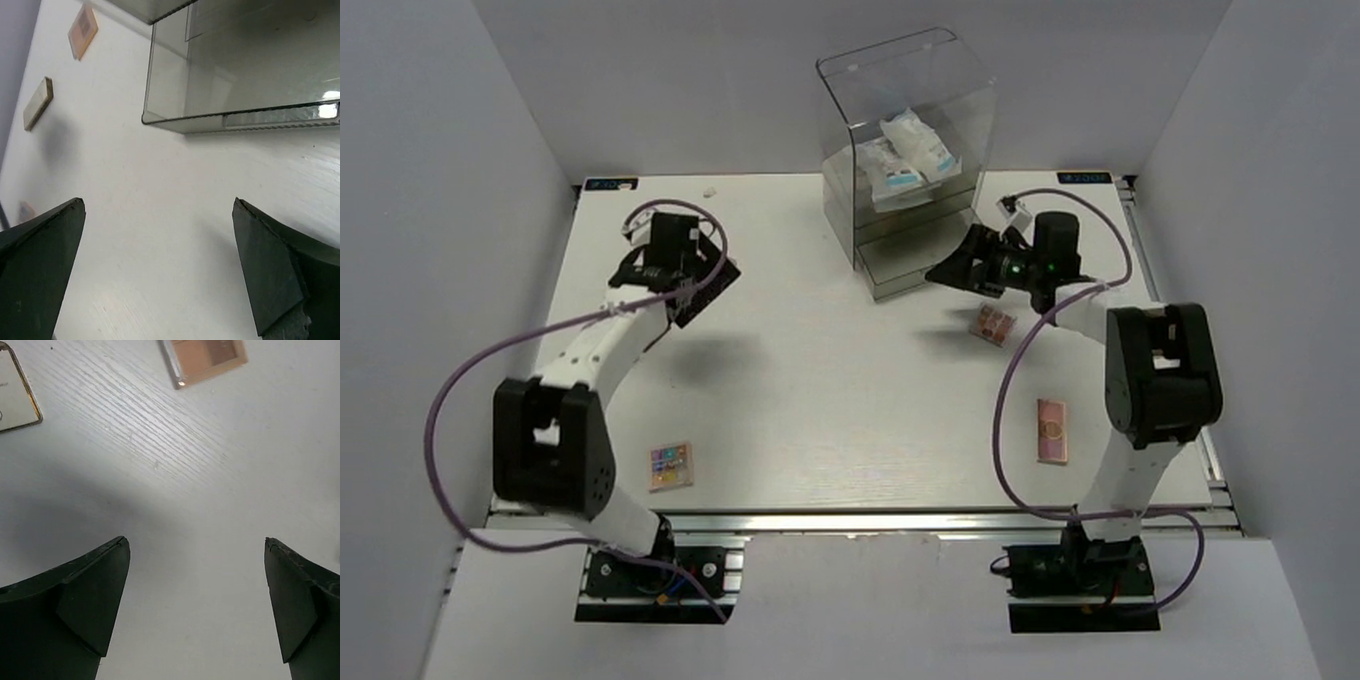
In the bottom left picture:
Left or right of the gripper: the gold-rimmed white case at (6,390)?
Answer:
The answer is left.
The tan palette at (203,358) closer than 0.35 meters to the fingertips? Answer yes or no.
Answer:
yes
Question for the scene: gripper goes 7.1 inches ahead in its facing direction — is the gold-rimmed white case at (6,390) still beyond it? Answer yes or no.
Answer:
no
